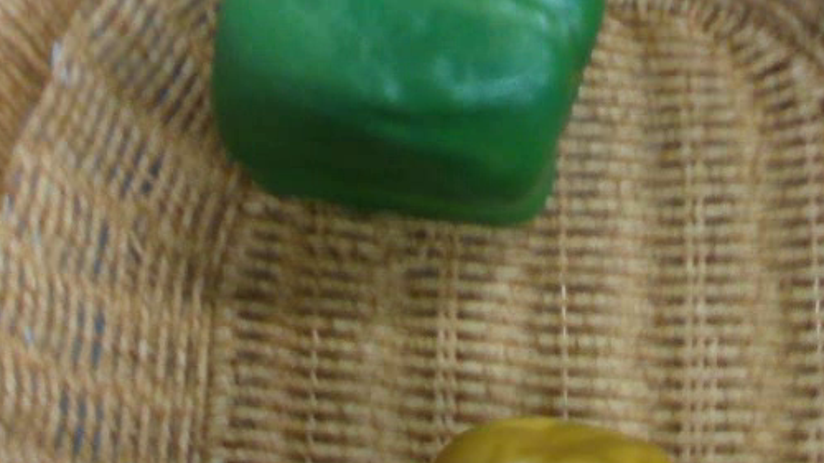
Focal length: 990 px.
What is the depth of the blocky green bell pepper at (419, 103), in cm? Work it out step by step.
Real size ≈ 7.2 cm
Edge pixels: (215, 103), (572, 103)
Size in the image = 572 - 215 = 357 px
Distance = focal length * real size / size in the image = 990 * 7.2 / 357 = 20.0 cm
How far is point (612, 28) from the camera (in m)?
0.249
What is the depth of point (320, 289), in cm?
24.5
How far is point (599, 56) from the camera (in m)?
0.248
